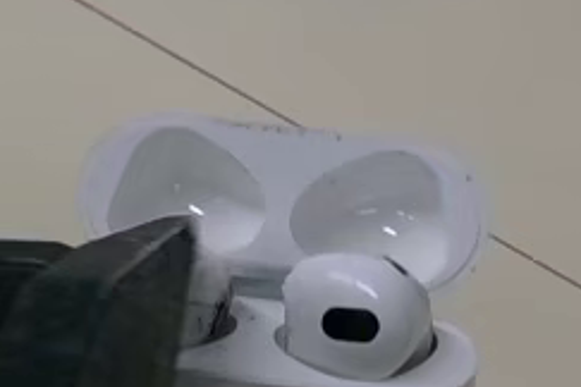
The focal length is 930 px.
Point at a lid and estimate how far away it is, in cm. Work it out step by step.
Pixel: (276, 194)
Edges: (83, 180), (484, 225)
Apparent span = sqrt((484 - 83)^2 + (225 - 180)^2) = 404 px
Real span ≈ 4.8 cm
Distance from the camera = focal length * real span / apparent span = 930 * 4.8 / 404 = 11.0 cm
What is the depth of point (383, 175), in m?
0.112
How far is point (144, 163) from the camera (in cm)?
11.2
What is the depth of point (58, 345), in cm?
6.8
